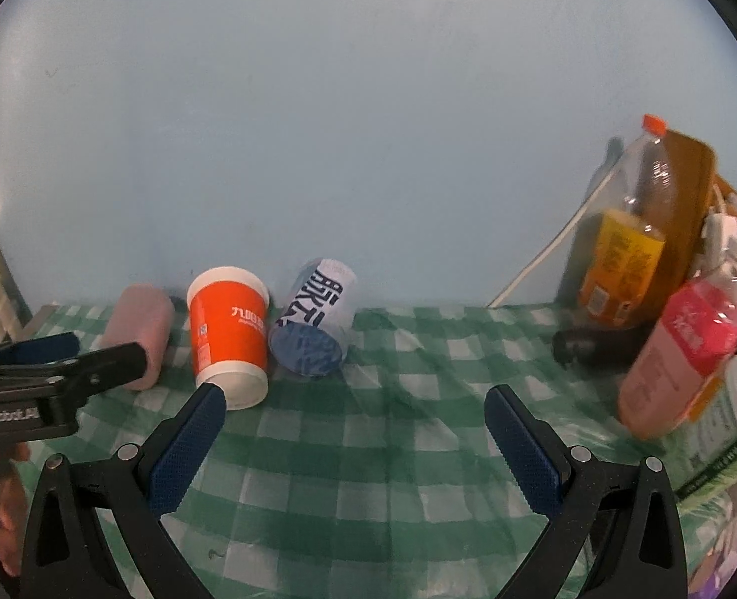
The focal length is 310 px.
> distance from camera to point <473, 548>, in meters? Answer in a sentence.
The depth is 0.145 meters.
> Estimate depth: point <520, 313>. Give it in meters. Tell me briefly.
0.352 meters.
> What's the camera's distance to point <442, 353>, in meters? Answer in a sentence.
I'd estimate 0.301 meters.
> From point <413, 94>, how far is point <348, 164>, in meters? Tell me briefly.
Somewhere around 0.094 meters.
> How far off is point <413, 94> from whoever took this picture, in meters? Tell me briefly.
Somewhere near 0.234 meters.
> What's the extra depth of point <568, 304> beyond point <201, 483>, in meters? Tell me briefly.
Close to 0.183 meters.
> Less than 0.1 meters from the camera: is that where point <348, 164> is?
No
